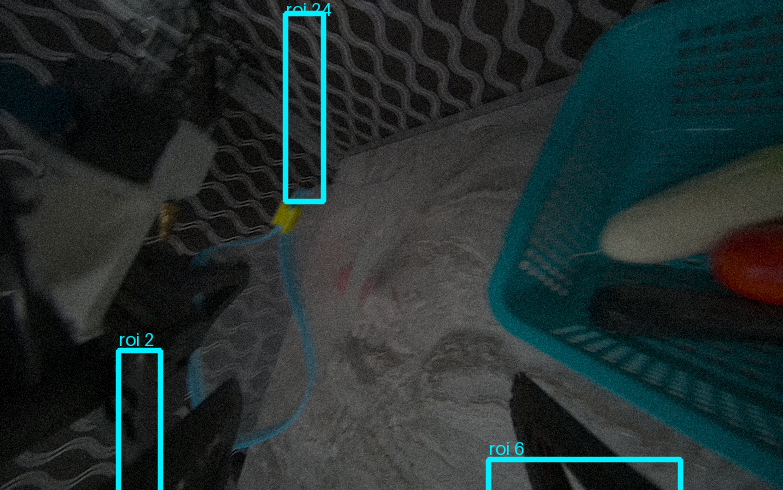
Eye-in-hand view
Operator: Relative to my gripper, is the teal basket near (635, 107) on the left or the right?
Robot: right
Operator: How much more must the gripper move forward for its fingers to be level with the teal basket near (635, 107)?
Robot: around 8.7 inches
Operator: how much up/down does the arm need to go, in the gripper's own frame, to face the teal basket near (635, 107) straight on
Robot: up by 2.9 inches
